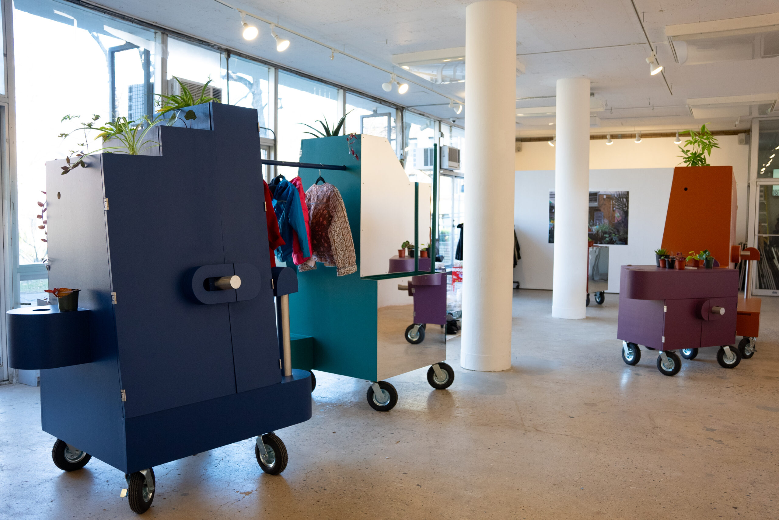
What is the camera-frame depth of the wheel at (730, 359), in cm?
602.6
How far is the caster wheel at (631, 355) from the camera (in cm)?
612.8
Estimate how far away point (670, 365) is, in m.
5.569
